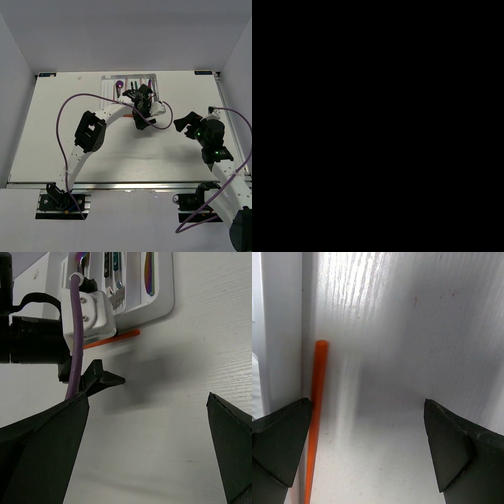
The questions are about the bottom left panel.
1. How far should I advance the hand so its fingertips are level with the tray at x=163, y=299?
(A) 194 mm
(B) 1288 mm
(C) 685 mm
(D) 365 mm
(A)
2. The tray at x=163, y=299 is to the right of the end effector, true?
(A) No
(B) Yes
(B)
